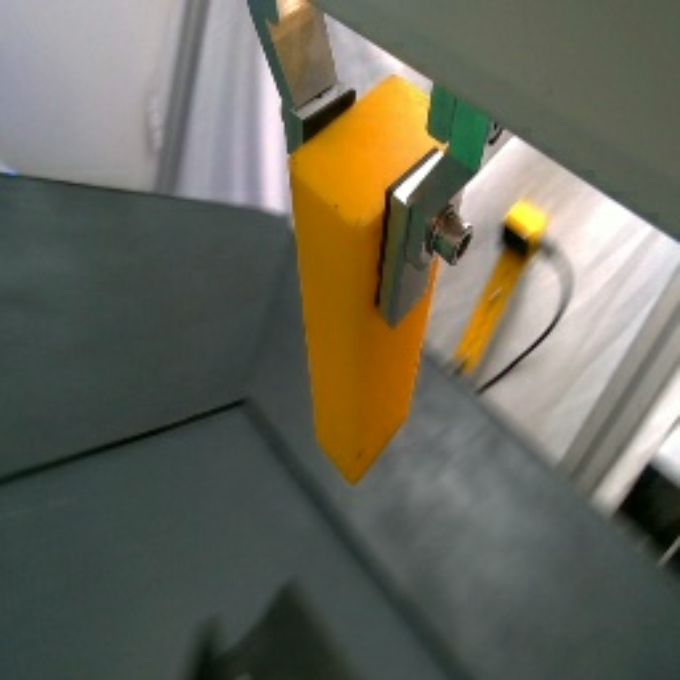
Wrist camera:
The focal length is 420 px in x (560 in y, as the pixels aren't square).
The distance from the camera to the spot at pixel <83, 184> comes out to 43.7 cm.
The spot at pixel <415, 389> lies at roughly 54.0 cm from the camera.
The estimated distance from the spot at pixel <274, 399> to the spot at pixel <312, 152> is 46.2 cm.
In this image, the depth of the spot at pixel <285, 444> is roughly 54.2 cm.
The depth at the spot at pixel <179, 38> is 89.2 cm.
The spot at pixel <274, 399> lies at roughly 56.8 cm from the camera.
